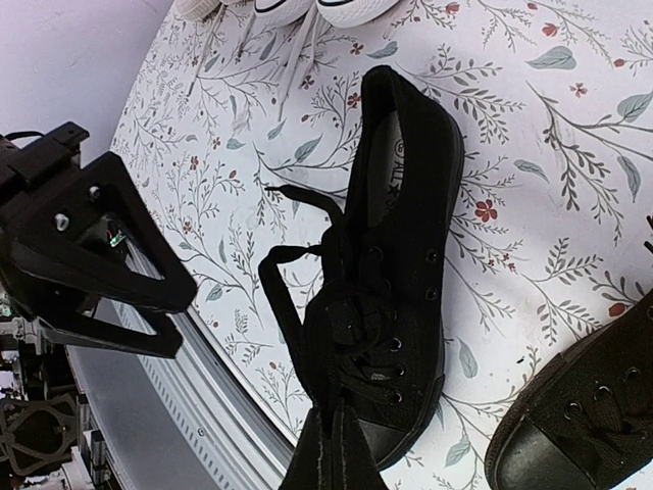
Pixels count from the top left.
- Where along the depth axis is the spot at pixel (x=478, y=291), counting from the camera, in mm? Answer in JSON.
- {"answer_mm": 200}
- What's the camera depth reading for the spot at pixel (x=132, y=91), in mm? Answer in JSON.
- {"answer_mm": 560}
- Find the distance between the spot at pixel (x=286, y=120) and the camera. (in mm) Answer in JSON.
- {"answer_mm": 302}
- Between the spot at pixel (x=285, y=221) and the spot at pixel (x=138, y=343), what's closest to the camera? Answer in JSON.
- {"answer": "spot at pixel (x=138, y=343)"}
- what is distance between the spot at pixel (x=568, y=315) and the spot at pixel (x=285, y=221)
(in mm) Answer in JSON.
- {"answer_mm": 227}
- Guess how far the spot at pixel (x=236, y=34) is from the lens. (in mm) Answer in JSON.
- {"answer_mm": 366}
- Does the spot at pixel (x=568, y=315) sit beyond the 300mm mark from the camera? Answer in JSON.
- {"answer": false}
